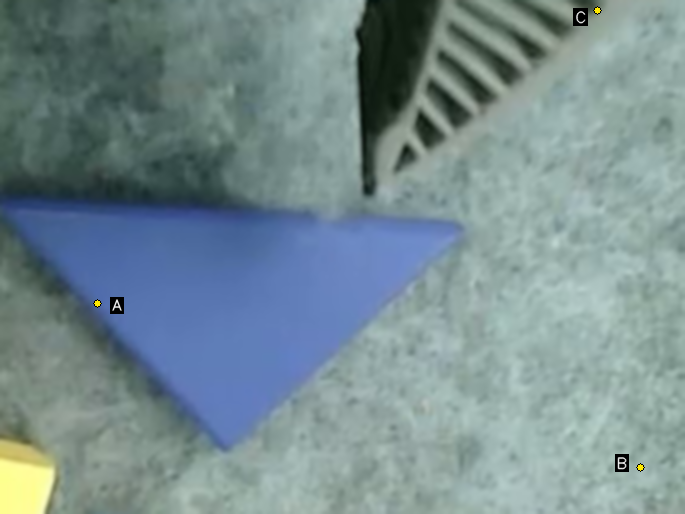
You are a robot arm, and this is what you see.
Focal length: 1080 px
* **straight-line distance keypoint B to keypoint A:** 10.6 centimetres
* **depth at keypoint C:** 10.1 centimetres
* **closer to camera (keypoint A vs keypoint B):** Keypoint A
